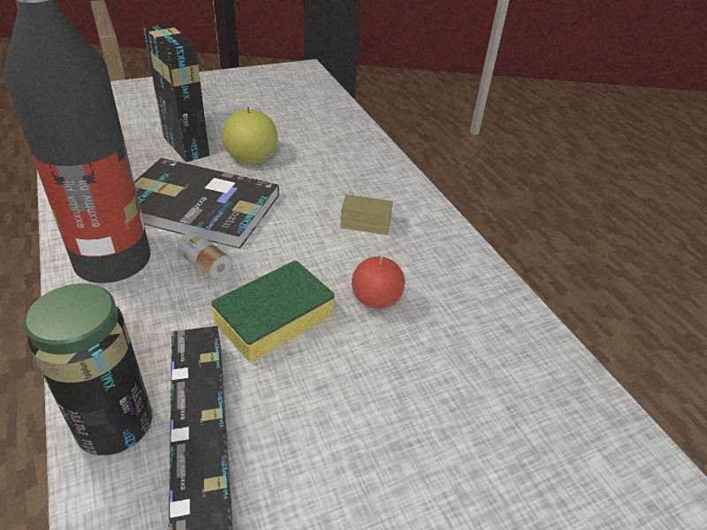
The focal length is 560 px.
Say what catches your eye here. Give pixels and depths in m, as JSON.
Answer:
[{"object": "battery", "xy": [204, 255], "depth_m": 0.642}, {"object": "box", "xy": [178, 91], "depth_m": 0.771}, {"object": "jar", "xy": [89, 367], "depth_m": 0.407}, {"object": "book", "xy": [203, 201], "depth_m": 0.738}]

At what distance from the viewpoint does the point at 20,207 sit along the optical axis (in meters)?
2.19

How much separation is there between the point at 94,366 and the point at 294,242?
0.34 meters

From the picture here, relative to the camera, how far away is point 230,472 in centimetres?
48.1

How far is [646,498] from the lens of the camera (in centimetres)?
48.5

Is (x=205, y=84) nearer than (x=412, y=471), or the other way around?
(x=412, y=471)

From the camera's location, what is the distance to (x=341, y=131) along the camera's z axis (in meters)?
0.94

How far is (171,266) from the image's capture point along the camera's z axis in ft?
2.20

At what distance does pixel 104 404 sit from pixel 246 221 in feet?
1.07

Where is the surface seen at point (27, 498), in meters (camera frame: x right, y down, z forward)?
(-0.780, 0.560, 1.343)

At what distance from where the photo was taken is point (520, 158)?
2.70 meters

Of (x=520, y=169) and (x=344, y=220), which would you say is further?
(x=520, y=169)

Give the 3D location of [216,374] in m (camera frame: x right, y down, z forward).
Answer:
(-0.126, 0.100, 0.514)

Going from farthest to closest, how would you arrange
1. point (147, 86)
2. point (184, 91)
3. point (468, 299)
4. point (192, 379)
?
point (147, 86) > point (184, 91) > point (468, 299) > point (192, 379)

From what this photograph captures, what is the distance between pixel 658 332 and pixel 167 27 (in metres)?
1.78

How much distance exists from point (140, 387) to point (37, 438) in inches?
48.47

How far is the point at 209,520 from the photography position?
41.5 centimetres

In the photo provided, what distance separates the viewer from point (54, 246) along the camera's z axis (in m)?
0.69
